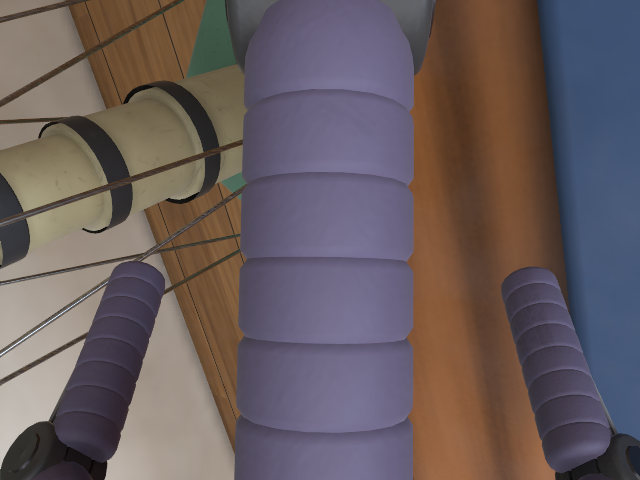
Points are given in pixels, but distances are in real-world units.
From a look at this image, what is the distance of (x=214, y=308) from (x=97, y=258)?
356mm

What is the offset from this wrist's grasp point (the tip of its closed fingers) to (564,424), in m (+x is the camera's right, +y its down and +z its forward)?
(0.046, 0.048, -0.014)

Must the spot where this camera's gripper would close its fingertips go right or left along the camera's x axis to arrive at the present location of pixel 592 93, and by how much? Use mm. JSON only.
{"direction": "right", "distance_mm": 69}

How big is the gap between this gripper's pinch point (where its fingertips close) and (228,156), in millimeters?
730

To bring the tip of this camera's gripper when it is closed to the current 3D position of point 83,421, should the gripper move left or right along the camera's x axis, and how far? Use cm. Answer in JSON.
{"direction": "left", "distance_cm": 5.0}

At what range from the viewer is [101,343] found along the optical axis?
0.429 feet

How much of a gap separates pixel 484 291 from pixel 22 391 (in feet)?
4.991

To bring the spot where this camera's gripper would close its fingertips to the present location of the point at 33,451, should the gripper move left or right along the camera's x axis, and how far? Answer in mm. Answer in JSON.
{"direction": "left", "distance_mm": 58}

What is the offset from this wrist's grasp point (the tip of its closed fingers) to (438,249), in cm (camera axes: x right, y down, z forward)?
(4.6, 1.5, 11.0)

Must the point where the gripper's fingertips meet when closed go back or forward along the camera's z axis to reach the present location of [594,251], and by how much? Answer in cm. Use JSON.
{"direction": "forward", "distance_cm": 4.1}

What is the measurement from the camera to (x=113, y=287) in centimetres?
14.3

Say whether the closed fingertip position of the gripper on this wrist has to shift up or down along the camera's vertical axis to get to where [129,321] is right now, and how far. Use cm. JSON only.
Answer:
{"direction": "down", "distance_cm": 3.0}

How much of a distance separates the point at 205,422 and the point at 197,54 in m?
1.276

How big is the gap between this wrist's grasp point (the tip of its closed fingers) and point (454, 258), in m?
0.120

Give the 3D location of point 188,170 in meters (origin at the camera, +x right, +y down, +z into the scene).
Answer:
(-0.179, -0.094, 0.800)

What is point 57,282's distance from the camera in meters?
1.540

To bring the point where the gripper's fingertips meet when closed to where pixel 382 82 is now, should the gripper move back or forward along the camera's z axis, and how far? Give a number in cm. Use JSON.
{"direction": "back", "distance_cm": 9.0}

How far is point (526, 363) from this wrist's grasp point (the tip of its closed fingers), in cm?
5.8

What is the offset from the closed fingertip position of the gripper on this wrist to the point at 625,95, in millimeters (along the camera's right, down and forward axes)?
(76, -26, 19)

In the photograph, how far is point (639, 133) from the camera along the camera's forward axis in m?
0.153
